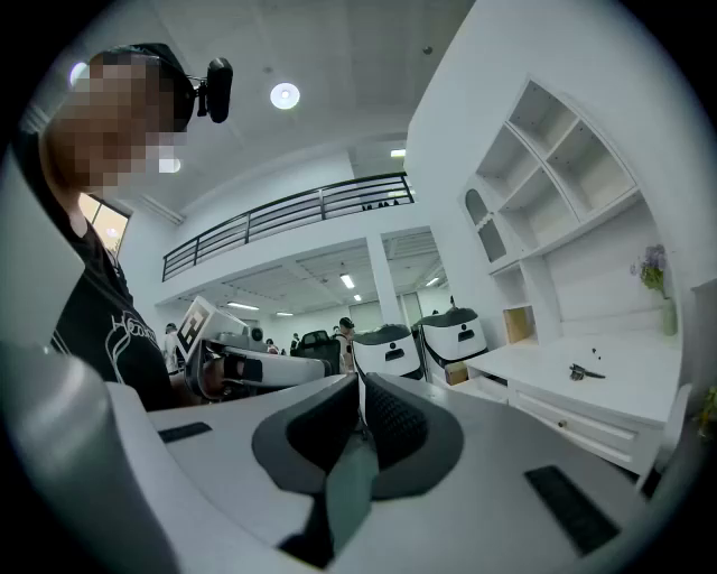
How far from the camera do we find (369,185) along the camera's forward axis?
2789 mm

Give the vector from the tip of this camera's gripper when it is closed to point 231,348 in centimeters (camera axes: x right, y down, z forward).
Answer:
(-12.5, 0.5, 3.6)

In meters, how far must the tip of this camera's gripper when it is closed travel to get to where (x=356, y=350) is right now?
1.38

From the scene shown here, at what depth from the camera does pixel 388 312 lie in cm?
216.9

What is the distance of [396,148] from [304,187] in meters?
2.35

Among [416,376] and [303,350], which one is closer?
[416,376]

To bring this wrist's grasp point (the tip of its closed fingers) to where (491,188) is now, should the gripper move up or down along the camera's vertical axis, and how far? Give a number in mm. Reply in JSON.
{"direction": "up", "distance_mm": 724}

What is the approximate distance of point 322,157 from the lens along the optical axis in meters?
3.15

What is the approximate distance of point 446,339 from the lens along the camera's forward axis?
1.33 m

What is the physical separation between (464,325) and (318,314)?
443.5 centimetres

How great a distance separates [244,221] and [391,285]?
3103 millimetres

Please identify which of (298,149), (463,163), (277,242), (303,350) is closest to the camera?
(463,163)

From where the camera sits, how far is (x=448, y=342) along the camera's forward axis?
132.0cm

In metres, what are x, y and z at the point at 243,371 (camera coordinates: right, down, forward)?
(-0.109, 0.075, 0.130)

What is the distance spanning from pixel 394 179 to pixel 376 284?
211.5cm

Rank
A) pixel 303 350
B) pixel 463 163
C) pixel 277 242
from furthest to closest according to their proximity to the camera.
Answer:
pixel 277 242 → pixel 303 350 → pixel 463 163

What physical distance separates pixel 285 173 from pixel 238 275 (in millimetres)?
2429

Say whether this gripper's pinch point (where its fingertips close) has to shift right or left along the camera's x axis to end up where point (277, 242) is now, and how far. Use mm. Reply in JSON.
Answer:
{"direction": "left", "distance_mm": 1334}

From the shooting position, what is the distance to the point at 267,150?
264.0 cm

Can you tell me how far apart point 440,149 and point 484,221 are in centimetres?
123.7

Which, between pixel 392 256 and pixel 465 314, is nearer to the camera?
pixel 465 314

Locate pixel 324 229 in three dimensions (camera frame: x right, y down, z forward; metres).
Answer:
(-0.561, -0.956, 2.468)

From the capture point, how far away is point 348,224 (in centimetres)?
245.1

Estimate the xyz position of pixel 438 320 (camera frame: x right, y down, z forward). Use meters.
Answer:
(0.702, 0.258, 1.435)

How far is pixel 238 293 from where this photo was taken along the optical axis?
3.83 m

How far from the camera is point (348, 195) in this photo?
2786 mm
